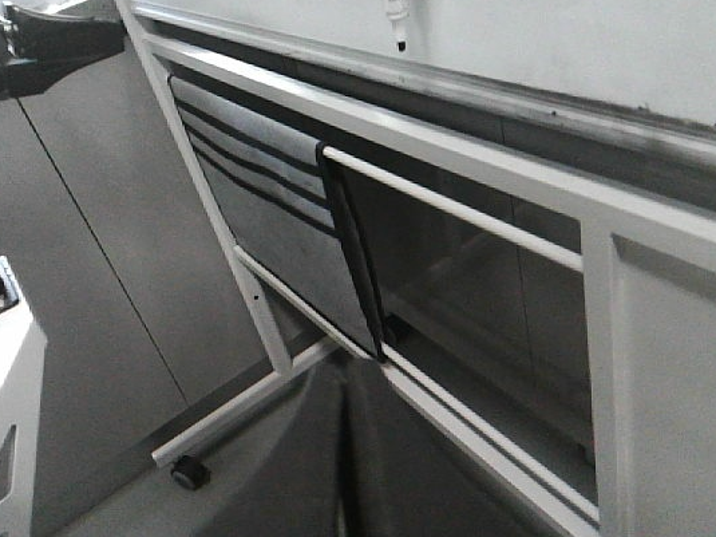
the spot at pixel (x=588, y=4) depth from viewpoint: 0.9 ft
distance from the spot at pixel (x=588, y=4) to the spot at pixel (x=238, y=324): 3.4 ft
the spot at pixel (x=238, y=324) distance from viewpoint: 4.1 ft
